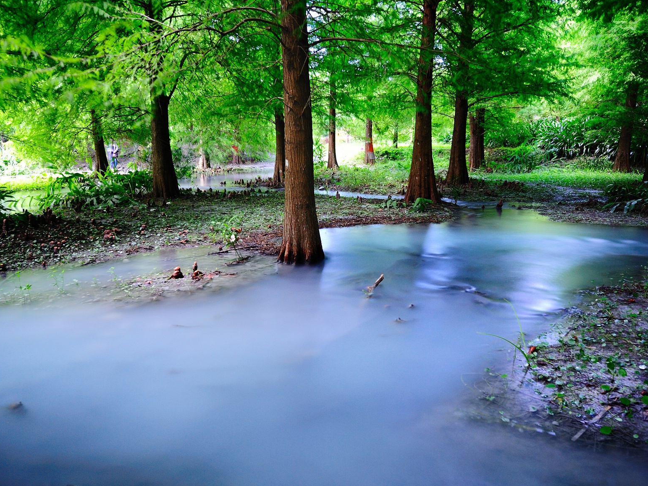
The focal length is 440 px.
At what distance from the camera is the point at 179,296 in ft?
22.6

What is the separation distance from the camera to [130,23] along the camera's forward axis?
5308mm

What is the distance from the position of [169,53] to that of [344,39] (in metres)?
2.58

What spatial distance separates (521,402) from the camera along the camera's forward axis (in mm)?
3928

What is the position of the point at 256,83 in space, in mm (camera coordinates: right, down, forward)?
(-1983, -4749, 12948)

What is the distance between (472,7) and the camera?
50.8ft

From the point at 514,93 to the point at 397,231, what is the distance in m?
8.47

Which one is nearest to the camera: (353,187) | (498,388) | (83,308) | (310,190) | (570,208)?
(498,388)

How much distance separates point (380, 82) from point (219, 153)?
28571 millimetres

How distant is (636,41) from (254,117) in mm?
11910

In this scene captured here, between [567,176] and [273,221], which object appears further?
[567,176]

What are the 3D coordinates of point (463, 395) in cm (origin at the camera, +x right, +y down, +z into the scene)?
(135, 147, 419)

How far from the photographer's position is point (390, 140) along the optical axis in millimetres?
46149

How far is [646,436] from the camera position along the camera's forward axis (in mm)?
3351

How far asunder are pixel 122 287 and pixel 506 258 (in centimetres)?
721

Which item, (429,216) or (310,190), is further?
(429,216)

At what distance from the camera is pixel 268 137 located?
27.7 meters

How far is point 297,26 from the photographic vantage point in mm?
7136

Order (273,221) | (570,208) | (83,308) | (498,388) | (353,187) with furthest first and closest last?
(353,187), (570,208), (273,221), (83,308), (498,388)

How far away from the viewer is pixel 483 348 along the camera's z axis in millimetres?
5135

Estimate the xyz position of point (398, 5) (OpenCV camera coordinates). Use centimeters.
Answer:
(257, -817, 1477)

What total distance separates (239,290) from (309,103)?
11.0 feet
